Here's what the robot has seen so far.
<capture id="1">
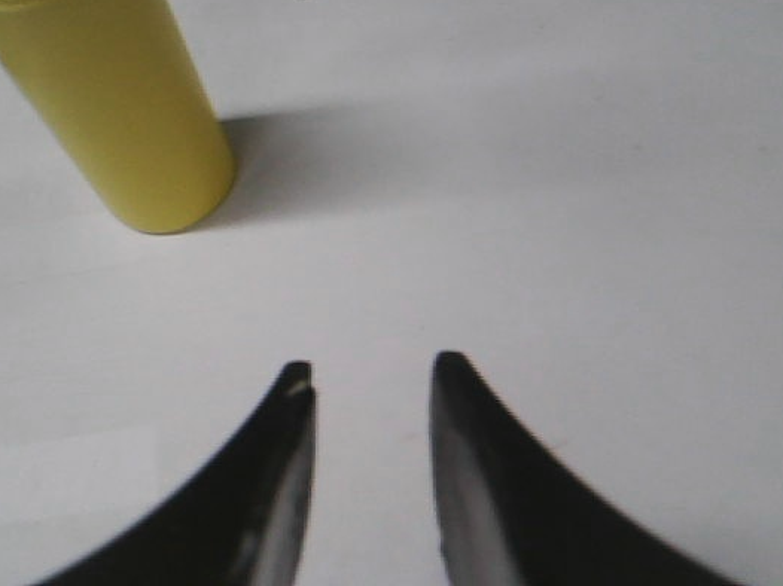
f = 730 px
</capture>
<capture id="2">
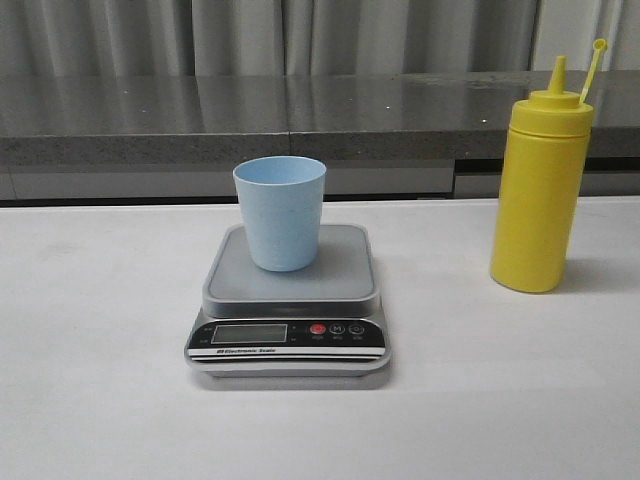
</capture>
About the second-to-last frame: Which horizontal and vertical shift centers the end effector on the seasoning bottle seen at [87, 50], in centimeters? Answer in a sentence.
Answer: Jog 9.6 centimeters to the left and 3.6 centimeters up.
